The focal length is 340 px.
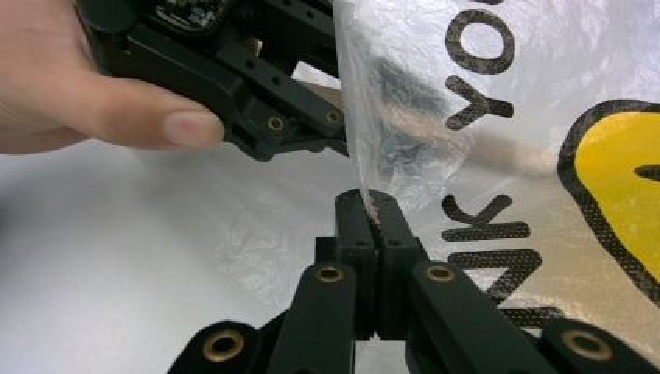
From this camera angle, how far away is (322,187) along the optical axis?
19.6cm

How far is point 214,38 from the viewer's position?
0.116 m

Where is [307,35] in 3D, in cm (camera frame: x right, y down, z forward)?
(-0.9, -6.4, 14.3)

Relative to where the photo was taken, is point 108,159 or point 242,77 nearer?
point 242,77

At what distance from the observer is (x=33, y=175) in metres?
0.249

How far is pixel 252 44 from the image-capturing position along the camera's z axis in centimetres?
15.1

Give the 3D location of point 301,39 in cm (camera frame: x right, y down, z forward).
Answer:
(-1.2, -6.3, 14.5)

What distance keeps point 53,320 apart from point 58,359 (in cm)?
2.3

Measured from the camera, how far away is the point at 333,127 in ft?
0.405

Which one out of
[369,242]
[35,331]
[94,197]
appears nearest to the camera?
[369,242]

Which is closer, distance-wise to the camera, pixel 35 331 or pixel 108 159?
pixel 35 331

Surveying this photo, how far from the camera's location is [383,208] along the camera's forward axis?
9.4 centimetres

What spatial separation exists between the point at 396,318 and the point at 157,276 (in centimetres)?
16.4

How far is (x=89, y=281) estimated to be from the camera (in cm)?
19.9

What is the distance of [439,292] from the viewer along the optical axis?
61 mm

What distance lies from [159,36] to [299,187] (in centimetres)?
11.2

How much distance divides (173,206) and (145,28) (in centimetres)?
13.0

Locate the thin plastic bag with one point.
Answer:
(498,117)
